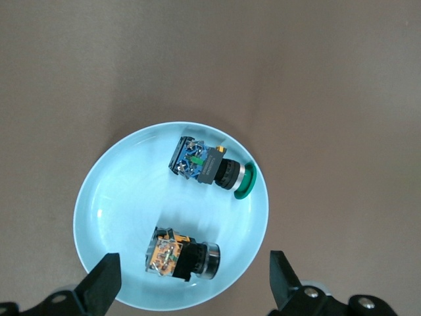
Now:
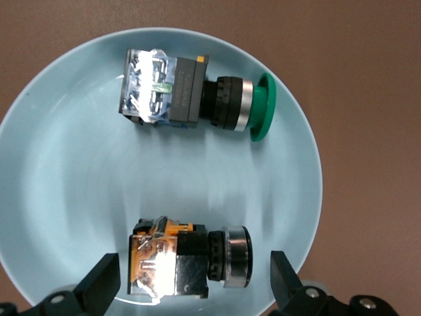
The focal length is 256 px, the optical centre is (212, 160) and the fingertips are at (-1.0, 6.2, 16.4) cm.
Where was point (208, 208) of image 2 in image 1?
[197, 228]
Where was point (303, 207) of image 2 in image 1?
[251, 241]
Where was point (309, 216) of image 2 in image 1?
[253, 247]
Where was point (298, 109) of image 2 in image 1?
[264, 188]
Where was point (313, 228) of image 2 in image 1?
[253, 254]
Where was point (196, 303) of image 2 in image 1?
[180, 283]
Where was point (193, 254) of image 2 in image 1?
[189, 255]
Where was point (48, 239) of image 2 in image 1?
[97, 227]
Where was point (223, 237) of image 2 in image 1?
[205, 249]
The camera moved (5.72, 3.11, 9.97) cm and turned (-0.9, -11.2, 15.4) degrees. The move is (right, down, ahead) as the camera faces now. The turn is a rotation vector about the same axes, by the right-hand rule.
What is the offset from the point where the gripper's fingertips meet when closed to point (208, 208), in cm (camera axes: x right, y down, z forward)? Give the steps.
Match in image 1: (197, 228)
Lens distortion: small
Corrected for the turn = (197, 228) rotated by (0.9, 11.2, -15.4) degrees = (265, 220)
Shift in x = 265 - 208 = 57 px
Pixels from centre = 265 - 212 = 53 px
Depth = (focal length * move right - pixels from centre * move ahead) / shift = (256 * 5.72 - 53 * 9.97) / 57 = (1464.32 - 528.41) / 57 = 935.91 / 57 = 16.4 cm
Right of the camera = (x - centre x) * depth / focal length = (208 - 212) * 16.4 / 256 = -0.3 cm
Down from the camera = (y - centre y) * depth / focal length = (208 - 160) * 16.4 / 256 = 3.1 cm
Offset = (right, down, depth) - fingertips = (-0.3, 3.1, 16.4) - (-1.0, 6.2, 16.4) = (0.7, -3.1, 0.0) cm
Between the fingers? no
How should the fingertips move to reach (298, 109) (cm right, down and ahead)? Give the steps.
Match in image 1: (264, 188)
Lens distortion: small
Corrected for the turn = (264, 188) rotated by (0.9, 11.2, -15.4) degrees = (324, 163)
Shift in y = 163 - 109 = 54 px
Pixels from centre = 163 - 160 = 3 px
Depth = (focal length * move down - pixels from centre * move ahead) / shift = (256 * 3.11 - 3 * 9.97) / 54 = (796.16 - 29.91) / 54 = 766.25 / 54 = 14.2 cm
Right of the camera = (x - centre x) * depth / focal length = (298 - 212) * 14.2 / 256 = 4.8 cm
Down from the camera = (y - centre y) * depth / focal length = (109 - 160) * 14.2 / 256 = -2.8 cm
Offset = (right, down, depth) - fingertips = (4.8, -2.8, 14.2) - (-1.0, 6.2, 16.4) = (5.8, -9.0, -2.2) cm
Between the fingers? no
